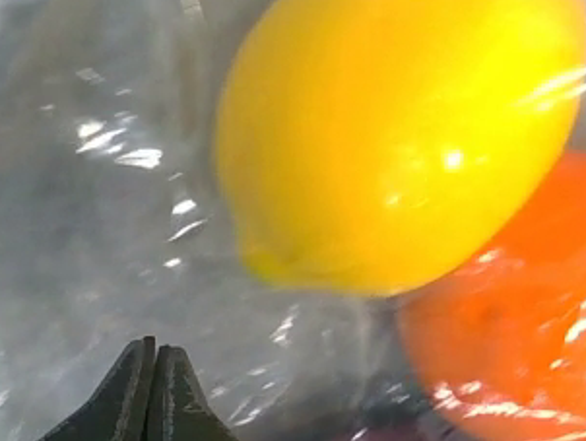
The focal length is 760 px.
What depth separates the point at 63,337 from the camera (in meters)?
0.188

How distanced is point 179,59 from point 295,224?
0.189 ft

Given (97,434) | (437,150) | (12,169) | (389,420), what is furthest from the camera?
(389,420)

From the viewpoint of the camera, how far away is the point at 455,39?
140 mm

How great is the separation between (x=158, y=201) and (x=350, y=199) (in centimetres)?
6.4

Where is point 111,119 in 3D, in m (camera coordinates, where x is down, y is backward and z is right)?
(-0.024, -0.178, -0.043)

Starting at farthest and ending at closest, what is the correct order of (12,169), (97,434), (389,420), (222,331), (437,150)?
(389,420)
(222,331)
(12,169)
(437,150)
(97,434)

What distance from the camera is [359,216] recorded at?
143mm

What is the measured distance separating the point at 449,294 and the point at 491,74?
5.9 centimetres

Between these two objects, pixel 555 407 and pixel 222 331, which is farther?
pixel 222 331

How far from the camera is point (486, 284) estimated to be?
7.02 inches

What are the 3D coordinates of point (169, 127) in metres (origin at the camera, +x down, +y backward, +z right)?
(-0.023, -0.184, -0.030)

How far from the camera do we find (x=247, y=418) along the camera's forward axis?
0.218 meters

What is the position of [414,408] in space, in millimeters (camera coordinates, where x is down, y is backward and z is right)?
(59, -242, 38)

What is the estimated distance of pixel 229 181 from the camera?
15.9cm

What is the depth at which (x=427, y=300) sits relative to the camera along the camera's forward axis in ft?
0.609

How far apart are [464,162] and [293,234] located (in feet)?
0.111

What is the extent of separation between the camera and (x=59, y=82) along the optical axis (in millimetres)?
171

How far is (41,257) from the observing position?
0.180 m

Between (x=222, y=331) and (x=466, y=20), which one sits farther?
(x=222, y=331)

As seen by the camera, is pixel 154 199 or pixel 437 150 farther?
pixel 154 199

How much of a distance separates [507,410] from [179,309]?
0.084 meters

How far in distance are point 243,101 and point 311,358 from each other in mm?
95
